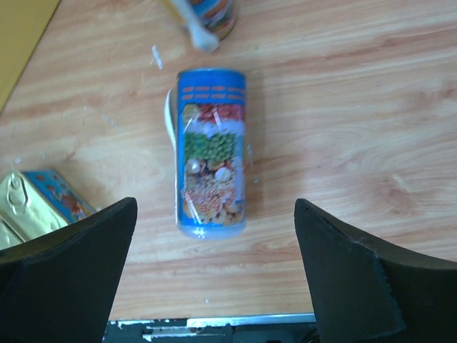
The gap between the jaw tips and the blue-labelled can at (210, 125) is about 100mm.
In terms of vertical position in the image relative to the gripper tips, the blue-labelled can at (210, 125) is further up.
